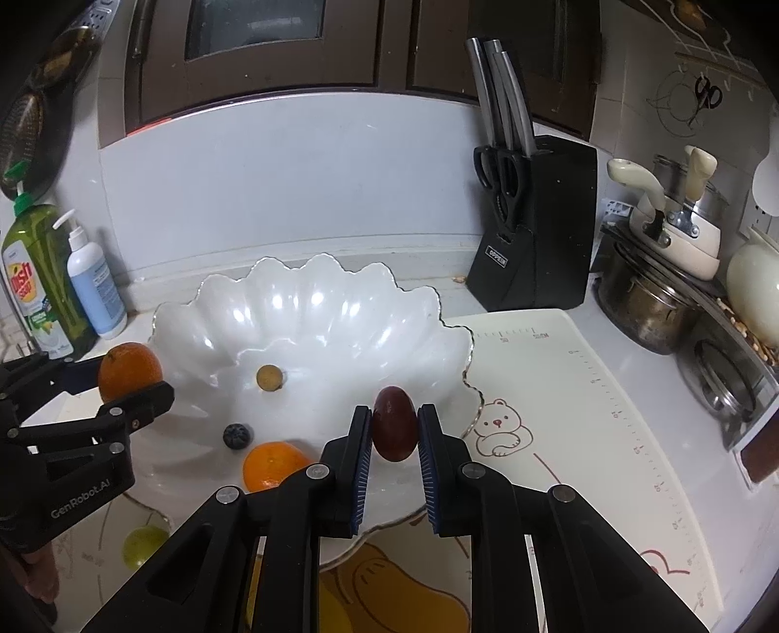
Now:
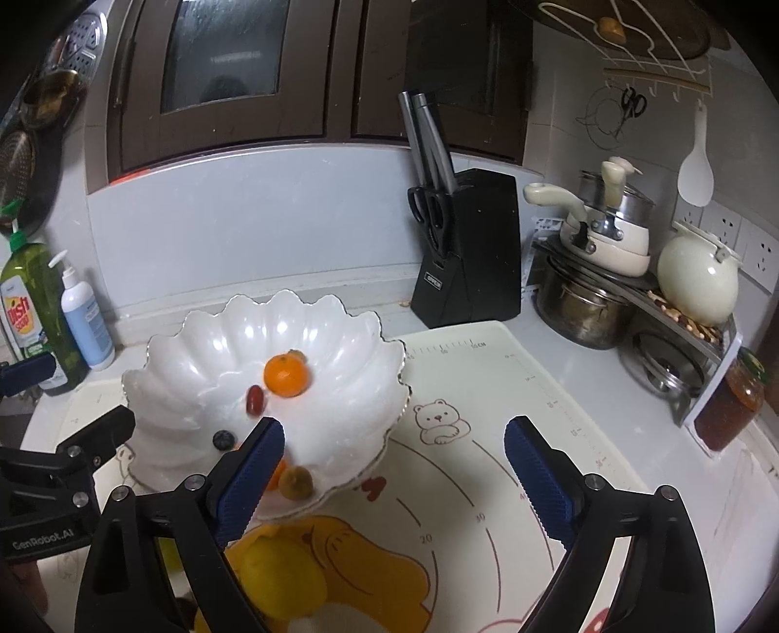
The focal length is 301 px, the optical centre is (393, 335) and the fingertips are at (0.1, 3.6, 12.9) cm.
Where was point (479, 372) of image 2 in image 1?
[542, 368]
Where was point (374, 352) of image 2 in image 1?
[430, 338]
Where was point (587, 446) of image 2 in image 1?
[647, 466]
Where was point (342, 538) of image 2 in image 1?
[374, 569]
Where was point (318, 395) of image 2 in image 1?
[356, 384]
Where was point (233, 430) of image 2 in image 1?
[249, 425]
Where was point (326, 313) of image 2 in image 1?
[372, 284]
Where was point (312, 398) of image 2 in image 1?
[349, 387]
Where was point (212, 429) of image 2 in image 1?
[223, 420]
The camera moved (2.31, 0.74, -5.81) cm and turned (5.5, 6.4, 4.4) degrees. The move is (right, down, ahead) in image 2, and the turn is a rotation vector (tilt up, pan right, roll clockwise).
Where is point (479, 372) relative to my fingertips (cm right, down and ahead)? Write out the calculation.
In image 1: (542, 368)
Lens distortion: too large to triangulate
Depth ≈ 36.6 cm
Right of the camera ≈ 10.8 cm
Down from the camera ≈ 4.6 cm
Offset = (right, down, depth) − fingertips = (10.8, 4.6, 36.6) − (0.1, 3.6, 12.9) = (10.7, 1.0, 23.7) cm
Would the fingertips close on that exact spot? no
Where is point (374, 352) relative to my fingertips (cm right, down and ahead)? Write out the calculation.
In image 1: (430, 338)
Lens distortion: small
Corrected for the turn = (430, 338) rotated by (-5.5, -6.4, -4.4) degrees = (398, 365)
Disparity in x = 398 − 374 = 24 px
Pixels from centre = 398 − 393 = 5 px
Depth = (focal length × move right − pixels from centre × move ahead) / disparity = (301 × 2.31 − 5 × (-5.81)) / 24 = (695.31 − (-29.05)) / 24 = 724.36 / 24 = 30.2 cm
Right of the camera = (x − centre x) × depth / focal length = (374 − 393) × 30.2 / 301 = -1.9 cm
Down from the camera = (y − centre y) × depth / focal length = (352 − 335) × 30.2 / 301 = 1.7 cm
Offset = (right, down, depth) − fingertips = (-1.9, 1.7, 30.2) − (0.1, 3.6, 12.9) = (-2.0, -1.9, 17.3) cm
Would the fingertips close on that exact spot? no
